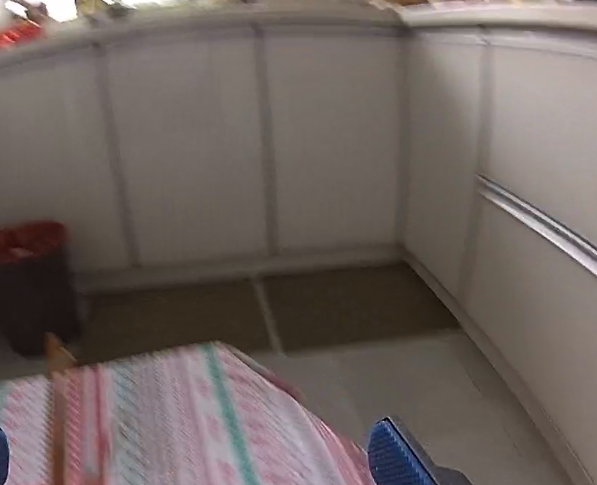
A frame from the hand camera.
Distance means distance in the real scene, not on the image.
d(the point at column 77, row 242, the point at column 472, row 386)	106.9 cm.
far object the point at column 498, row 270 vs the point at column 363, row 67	The point at column 363, row 67.
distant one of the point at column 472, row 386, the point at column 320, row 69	The point at column 320, row 69.
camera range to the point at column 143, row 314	114.5 cm.
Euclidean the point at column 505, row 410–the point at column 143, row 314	93.4 cm.
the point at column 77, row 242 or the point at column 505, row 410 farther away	The point at column 77, row 242.
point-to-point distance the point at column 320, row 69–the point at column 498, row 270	64.4 cm.
